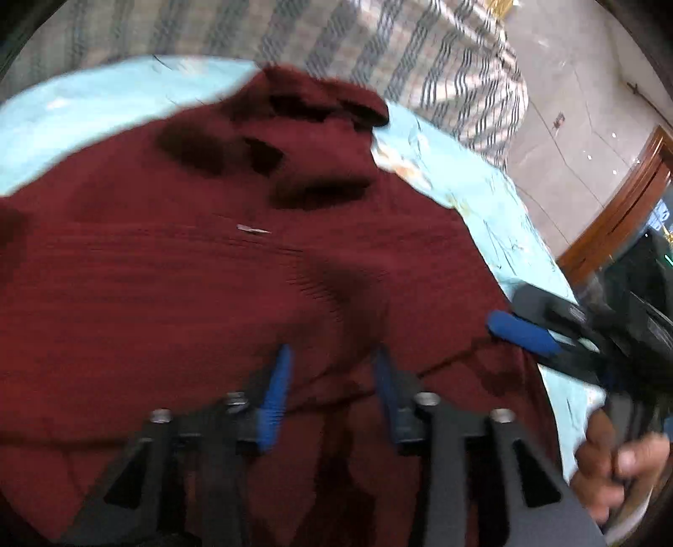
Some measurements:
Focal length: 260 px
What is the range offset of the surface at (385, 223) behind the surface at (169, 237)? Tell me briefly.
8.0cm behind.
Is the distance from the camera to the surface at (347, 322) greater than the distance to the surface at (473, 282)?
no
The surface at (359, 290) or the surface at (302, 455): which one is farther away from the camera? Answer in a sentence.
The surface at (359, 290) is deeper.
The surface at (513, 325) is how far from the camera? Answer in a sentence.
It's about 13.1cm away.
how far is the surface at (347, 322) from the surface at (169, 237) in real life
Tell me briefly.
Straight line: 11.7cm.
